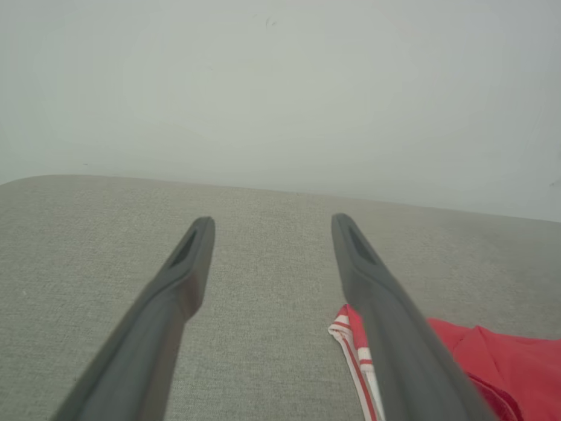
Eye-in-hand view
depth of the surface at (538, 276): 366 millimetres
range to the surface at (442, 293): 321 millimetres
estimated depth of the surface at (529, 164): 686 millimetres
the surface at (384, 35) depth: 542 millimetres
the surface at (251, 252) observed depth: 344 millimetres
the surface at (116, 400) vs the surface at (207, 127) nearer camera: the surface at (116, 400)
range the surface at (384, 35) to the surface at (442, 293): 478 millimetres
